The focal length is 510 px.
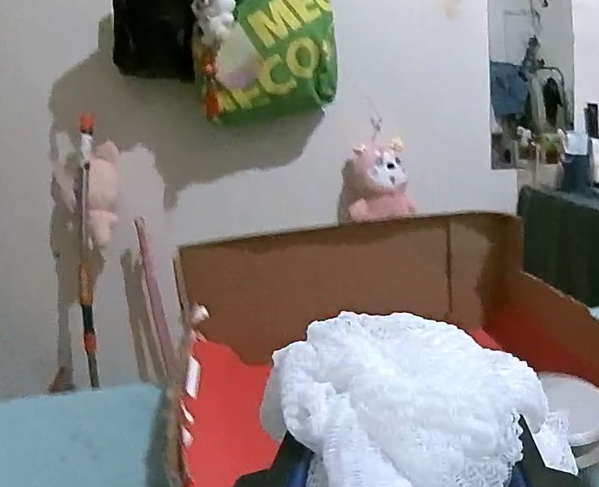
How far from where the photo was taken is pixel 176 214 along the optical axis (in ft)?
4.304

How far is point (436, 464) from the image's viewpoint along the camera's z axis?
0.086 m

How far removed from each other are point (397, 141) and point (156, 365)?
898 mm

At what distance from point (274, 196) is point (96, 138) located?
0.500 m

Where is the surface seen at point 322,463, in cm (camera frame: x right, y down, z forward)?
(0.3, 4.2, 9.2)

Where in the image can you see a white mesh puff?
(410, 434)

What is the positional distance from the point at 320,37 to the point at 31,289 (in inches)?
39.34

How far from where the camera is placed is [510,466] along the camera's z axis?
8.7 cm

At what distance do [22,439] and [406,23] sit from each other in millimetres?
1260

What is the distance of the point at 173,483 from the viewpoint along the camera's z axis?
0.274m

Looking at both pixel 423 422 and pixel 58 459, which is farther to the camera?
pixel 58 459

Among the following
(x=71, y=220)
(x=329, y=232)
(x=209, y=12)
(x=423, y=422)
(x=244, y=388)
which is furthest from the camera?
(x=71, y=220)

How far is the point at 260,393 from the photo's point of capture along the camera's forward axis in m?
0.481

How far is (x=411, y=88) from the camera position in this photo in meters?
1.308

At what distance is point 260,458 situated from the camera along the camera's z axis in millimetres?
379

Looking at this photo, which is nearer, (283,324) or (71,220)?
(283,324)

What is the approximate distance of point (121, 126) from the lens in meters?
1.247

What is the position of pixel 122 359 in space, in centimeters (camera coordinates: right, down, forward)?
(-51.1, 30.9, 137.3)
